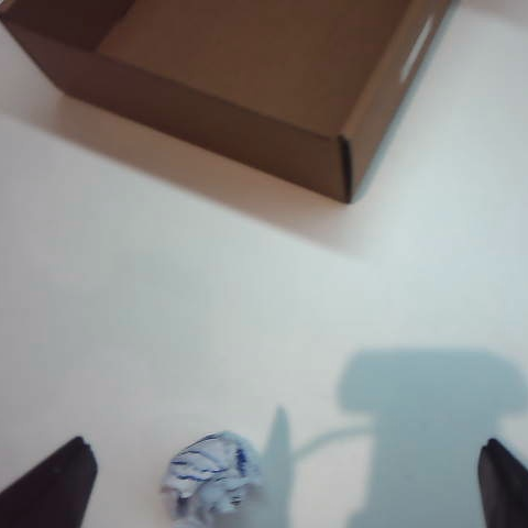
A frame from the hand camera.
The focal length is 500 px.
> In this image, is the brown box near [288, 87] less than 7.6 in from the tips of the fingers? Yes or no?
no
